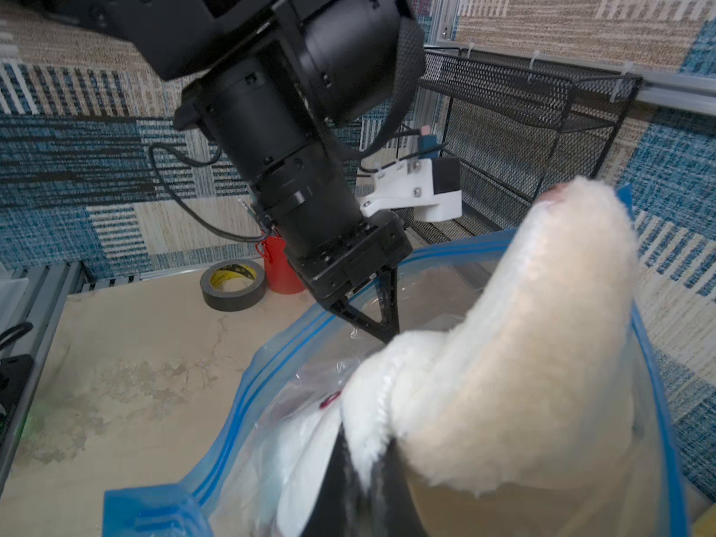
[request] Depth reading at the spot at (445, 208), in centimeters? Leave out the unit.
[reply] 23.7
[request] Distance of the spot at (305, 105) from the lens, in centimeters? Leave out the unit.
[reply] 17.7
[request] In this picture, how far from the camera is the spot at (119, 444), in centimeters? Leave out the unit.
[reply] 35.5
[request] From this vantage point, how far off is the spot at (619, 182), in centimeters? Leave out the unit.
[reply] 41.8
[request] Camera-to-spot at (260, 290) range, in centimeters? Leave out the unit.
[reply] 55.2
